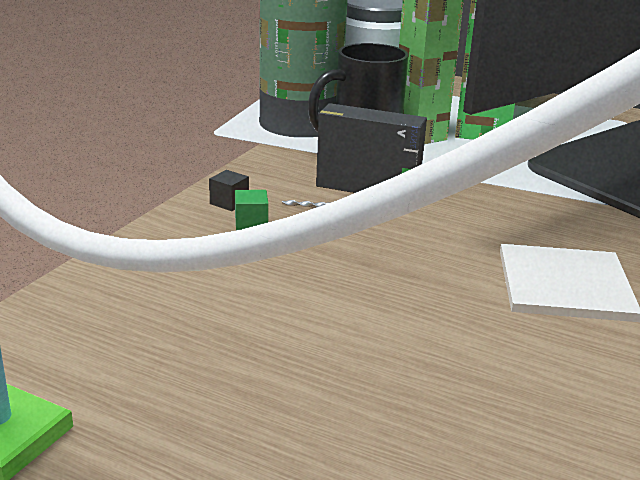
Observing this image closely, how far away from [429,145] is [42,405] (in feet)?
1.713

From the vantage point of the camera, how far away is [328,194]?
770 mm

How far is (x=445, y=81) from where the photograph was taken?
2.829 feet

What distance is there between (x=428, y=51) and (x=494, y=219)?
0.197m

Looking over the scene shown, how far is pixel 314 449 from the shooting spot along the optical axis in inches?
18.68

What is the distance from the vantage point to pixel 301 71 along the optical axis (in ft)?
2.808

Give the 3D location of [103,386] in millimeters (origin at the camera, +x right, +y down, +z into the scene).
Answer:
(-130, 88, 516)

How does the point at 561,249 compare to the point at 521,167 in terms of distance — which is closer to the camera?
the point at 561,249

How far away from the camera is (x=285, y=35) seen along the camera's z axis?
0.842 meters

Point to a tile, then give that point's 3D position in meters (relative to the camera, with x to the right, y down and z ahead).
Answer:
(567, 283), at (0.182, 0.032, 0.632)

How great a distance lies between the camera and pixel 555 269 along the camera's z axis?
0.650 m

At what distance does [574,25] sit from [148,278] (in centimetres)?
37.7

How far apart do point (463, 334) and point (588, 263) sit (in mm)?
143

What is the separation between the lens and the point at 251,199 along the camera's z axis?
694mm

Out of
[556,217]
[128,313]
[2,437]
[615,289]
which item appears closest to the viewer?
[2,437]

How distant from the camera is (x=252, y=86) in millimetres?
3489

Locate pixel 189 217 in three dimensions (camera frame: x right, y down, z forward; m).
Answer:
(-0.109, -0.019, 0.719)

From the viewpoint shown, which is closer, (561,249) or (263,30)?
(561,249)
